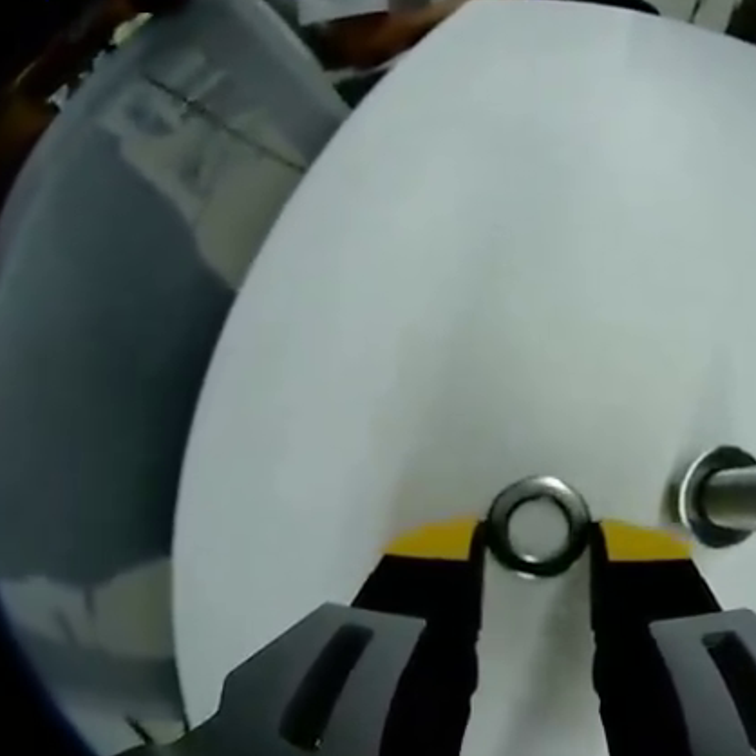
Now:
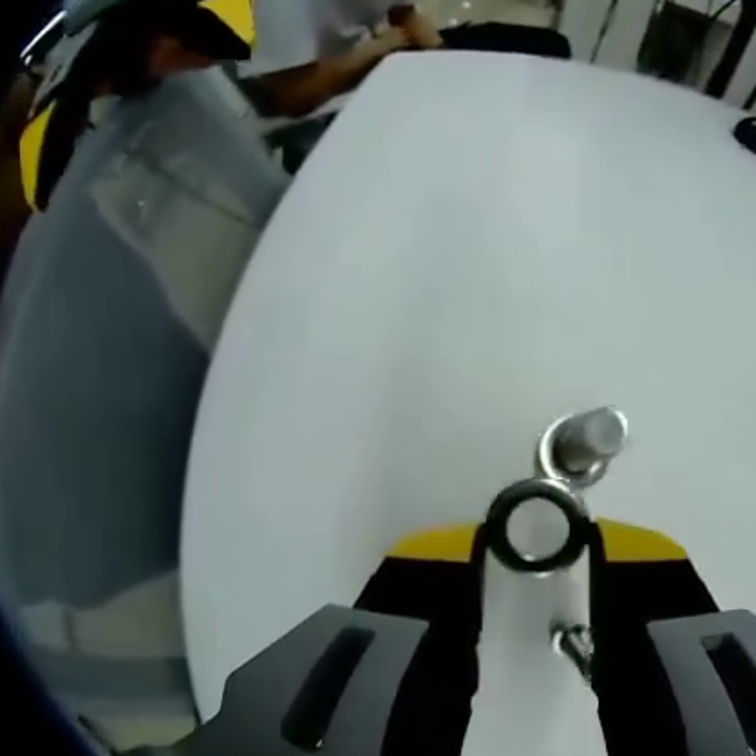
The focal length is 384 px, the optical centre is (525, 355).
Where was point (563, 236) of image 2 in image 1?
[687, 200]
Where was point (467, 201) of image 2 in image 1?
[566, 147]
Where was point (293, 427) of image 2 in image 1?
[313, 417]
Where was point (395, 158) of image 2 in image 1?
[474, 95]
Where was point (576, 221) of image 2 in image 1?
[700, 185]
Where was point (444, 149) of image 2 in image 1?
[535, 89]
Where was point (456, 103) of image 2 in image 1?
[548, 47]
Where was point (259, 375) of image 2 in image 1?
[278, 344]
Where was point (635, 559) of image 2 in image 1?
on the gripper
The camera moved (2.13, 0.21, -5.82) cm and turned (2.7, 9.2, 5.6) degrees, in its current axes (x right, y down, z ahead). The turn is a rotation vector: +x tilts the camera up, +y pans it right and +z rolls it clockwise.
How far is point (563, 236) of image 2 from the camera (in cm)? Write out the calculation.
Same point in image 1: (687, 200)
Lens distortion: too large to triangulate
Depth ≈ 24.8 cm
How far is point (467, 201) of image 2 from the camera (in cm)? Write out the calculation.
Same point in image 1: (566, 147)
Lens distortion: too large to triangulate
Depth ≈ 25.3 cm
